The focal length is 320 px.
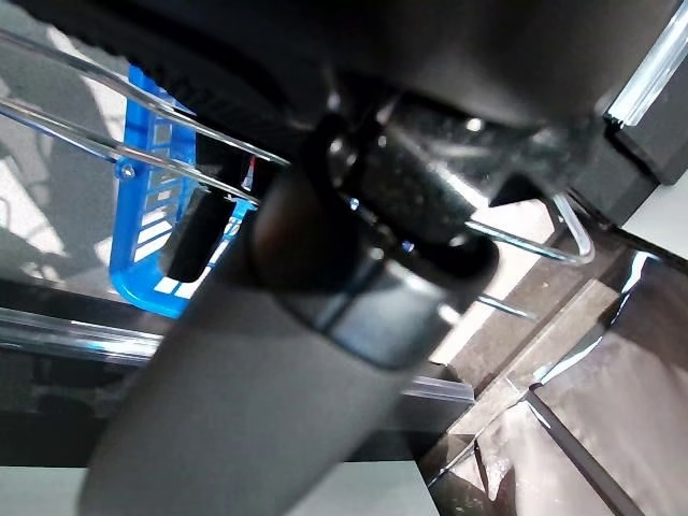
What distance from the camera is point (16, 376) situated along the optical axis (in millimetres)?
454

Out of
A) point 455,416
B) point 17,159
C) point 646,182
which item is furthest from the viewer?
point 455,416

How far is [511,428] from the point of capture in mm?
955

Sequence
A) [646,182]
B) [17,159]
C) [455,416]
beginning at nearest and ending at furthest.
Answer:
1. [17,159]
2. [646,182]
3. [455,416]

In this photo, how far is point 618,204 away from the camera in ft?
2.060

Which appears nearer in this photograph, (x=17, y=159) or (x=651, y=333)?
(x=17, y=159)

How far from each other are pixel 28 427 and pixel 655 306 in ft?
4.265

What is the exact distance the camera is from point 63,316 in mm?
501

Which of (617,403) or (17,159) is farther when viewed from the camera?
(617,403)

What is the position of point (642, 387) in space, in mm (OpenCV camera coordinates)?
(726, 283, 776)

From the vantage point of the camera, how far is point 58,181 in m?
0.451

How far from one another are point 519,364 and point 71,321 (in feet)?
3.165

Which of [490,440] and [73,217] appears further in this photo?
[490,440]

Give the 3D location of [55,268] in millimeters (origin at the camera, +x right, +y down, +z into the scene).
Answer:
(-461, -7, 507)

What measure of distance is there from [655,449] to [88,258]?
3.987ft

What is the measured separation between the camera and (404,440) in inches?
35.08

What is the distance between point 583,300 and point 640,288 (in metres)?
0.164

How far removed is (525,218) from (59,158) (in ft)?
2.906

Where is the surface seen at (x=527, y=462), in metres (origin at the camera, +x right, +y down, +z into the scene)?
(0.507, 0.533, 0.896)

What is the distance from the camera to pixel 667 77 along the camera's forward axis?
0.465 m

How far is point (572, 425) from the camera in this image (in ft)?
2.763

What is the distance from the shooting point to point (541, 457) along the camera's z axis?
87.8 cm

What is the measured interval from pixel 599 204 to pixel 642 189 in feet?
0.351
